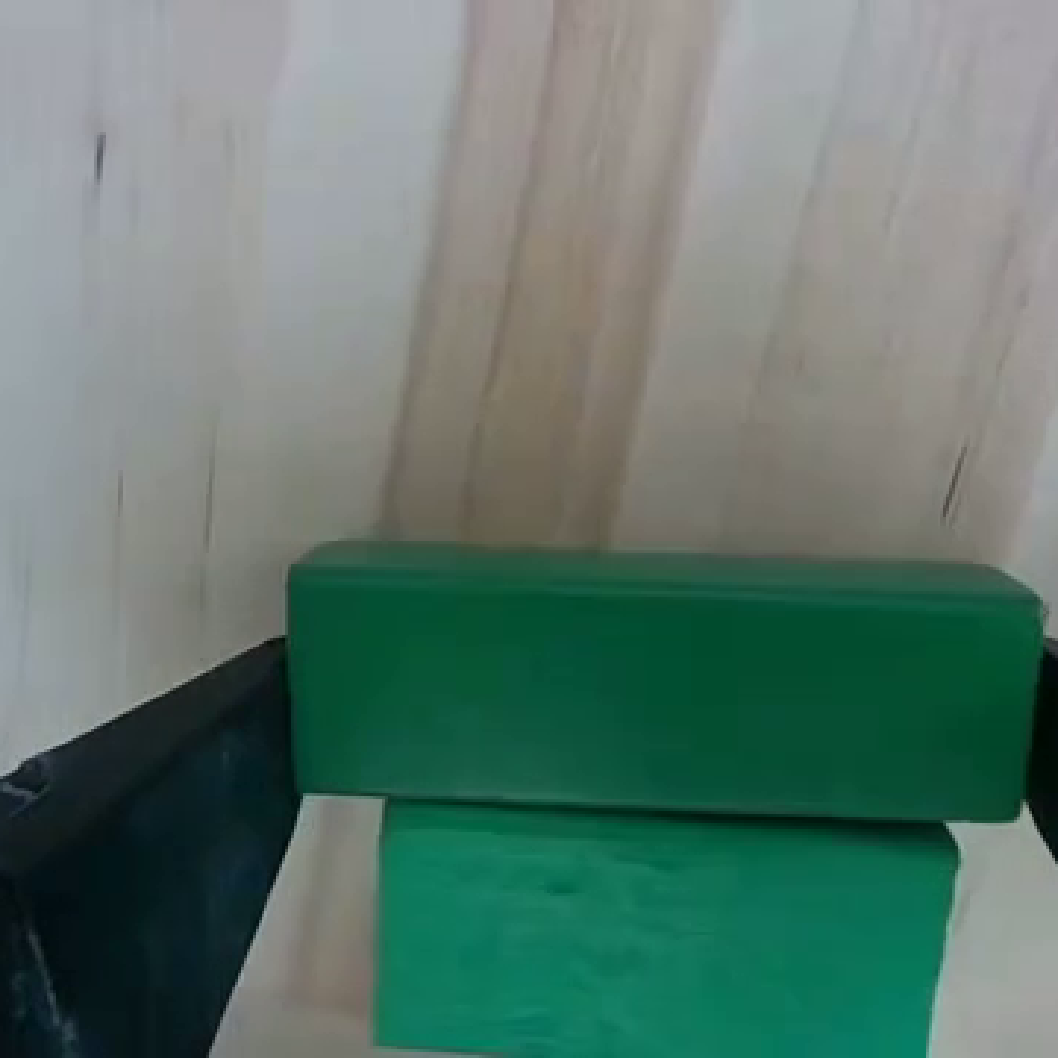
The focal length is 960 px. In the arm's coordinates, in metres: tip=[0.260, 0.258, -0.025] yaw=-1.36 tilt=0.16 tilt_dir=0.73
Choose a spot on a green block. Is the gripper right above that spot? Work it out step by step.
Green block: at (515, 677)
Spot straight below the gripper: (683, 685)
Offset right in the picture ≈ -0.015 m
Offset up in the picture ≈ 0.010 m
Picture right, in the arm's axes = (cos(yaw), sin(yaw)) = (cos(-1.36), sin(-1.36)) = (0.209, -0.978)
Picture up, in the arm's axes = (-sin(yaw), cos(yaw)) = (0.978, 0.209)
Move = offset right · picture right + offset up · picture up = -0.015 · (0.209, -0.978) + 0.010 · (0.978, 0.209) = (0.007, 0.017) m
New position = tip + move = (0.260, 0.258) + (0.007, 0.017) = (0.267, 0.275) m
Length of the move = √(0.007² + 0.017²) = 0.018 m
Lined up (within 0.02 m)? 0.018 < 0.02, so yes
